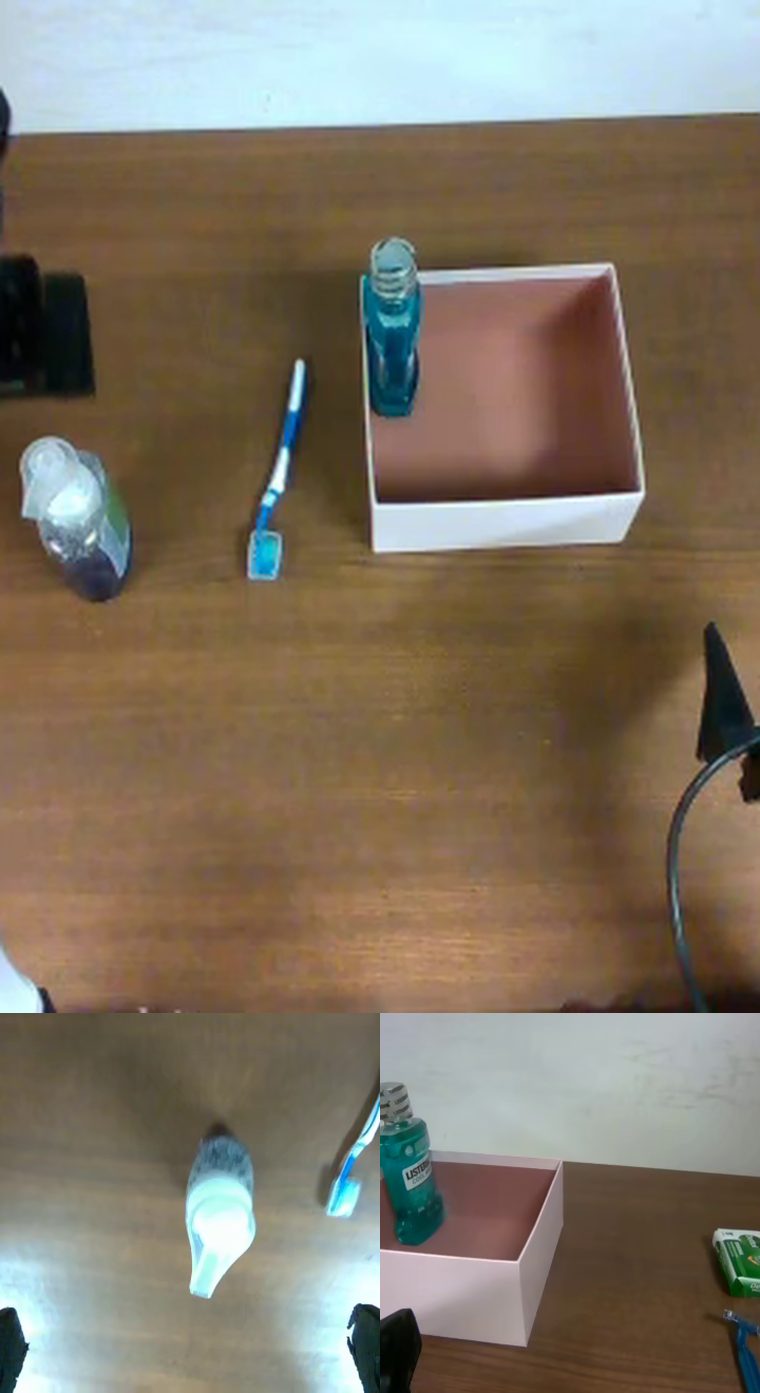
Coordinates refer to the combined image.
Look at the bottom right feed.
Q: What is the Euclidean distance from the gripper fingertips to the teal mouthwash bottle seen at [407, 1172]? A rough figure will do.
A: roughly 32cm
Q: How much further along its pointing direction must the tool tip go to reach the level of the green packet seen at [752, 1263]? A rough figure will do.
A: roughly 22cm
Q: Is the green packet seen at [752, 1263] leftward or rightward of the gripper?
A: right
